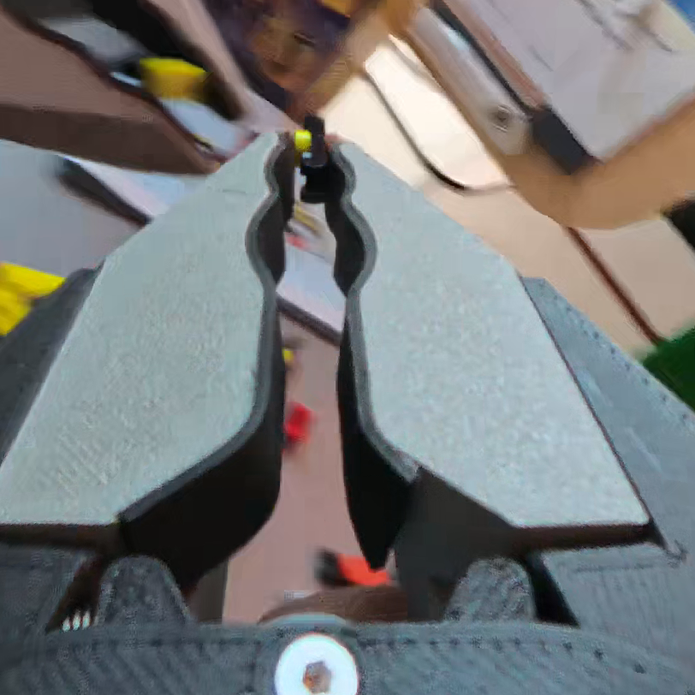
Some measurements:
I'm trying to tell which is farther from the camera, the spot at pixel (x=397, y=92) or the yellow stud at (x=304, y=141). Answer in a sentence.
The spot at pixel (x=397, y=92) is the more distant one.
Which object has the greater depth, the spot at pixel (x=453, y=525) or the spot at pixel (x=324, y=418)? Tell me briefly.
The spot at pixel (x=324, y=418), I'd say.
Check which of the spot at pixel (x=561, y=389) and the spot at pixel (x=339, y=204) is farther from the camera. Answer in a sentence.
That's the spot at pixel (x=339, y=204).
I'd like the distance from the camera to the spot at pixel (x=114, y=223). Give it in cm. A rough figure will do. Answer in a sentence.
It's about 24 centimetres away.
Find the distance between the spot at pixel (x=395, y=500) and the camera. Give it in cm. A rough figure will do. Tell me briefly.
Approximately 8 centimetres.
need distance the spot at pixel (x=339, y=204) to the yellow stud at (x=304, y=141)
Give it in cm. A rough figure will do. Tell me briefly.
approx 2 centimetres
